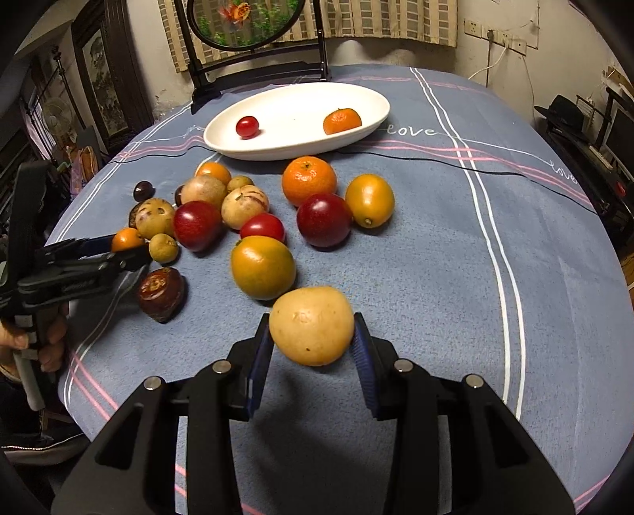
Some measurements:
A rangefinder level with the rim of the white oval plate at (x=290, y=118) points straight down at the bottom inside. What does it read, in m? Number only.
0.028

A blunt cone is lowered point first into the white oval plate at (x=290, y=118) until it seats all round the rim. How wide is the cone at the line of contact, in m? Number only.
0.243

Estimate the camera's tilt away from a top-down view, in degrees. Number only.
38

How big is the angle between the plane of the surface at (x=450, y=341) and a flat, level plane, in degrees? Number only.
0

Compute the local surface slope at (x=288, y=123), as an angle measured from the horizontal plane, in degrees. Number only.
2

